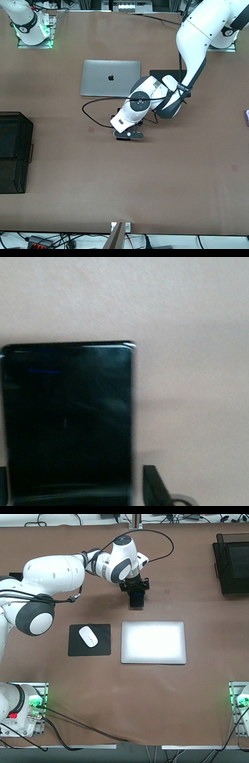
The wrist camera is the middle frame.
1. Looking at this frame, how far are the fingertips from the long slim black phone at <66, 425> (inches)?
1.7
